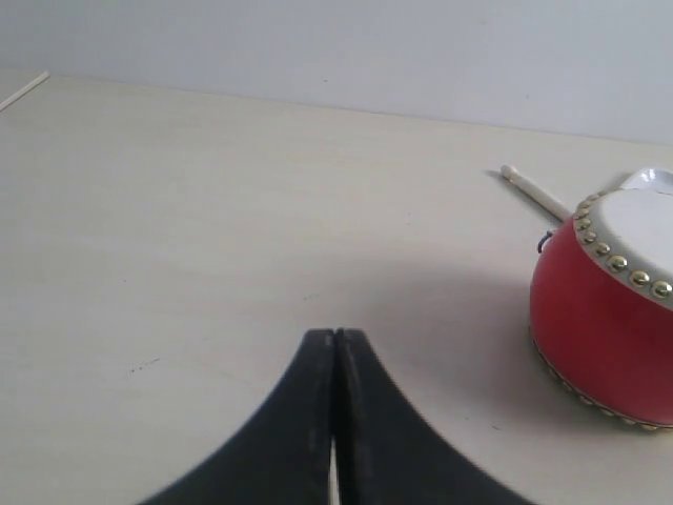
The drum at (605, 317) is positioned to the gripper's right.
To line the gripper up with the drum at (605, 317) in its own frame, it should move 148 millimetres right and 75 millimetres down.
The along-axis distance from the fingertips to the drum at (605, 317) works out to 152 millimetres.
